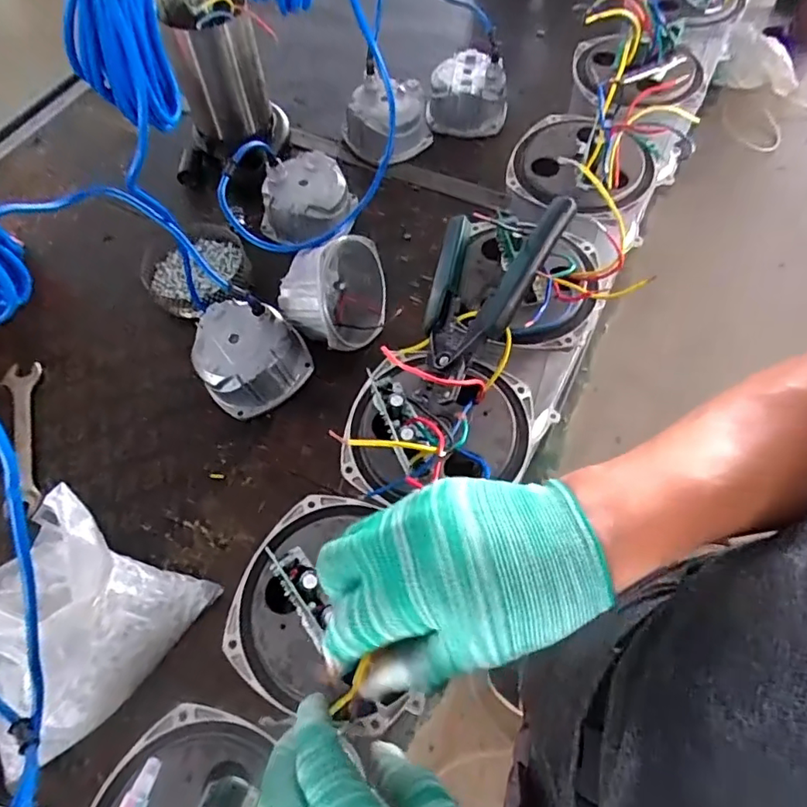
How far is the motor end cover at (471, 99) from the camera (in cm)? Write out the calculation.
Edge pixels: (467, 48), (467, 139)
Actual size ≈ 14.6 cm
Apparent size = 139 - 48 = 91 px
Focal length ≈ 550 px
Depth = focal length × actual size / apparent size = 550 × 14.6 / 91 = 88.2 cm
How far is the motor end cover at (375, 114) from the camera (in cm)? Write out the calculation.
Edge pixels: (376, 73), (376, 165)
Actual size ≈ 14.7 cm
Apparent size = 165 - 73 = 92 px
Depth = focal length × actual size / apparent size = 550 × 14.7 / 92 = 87.9 cm
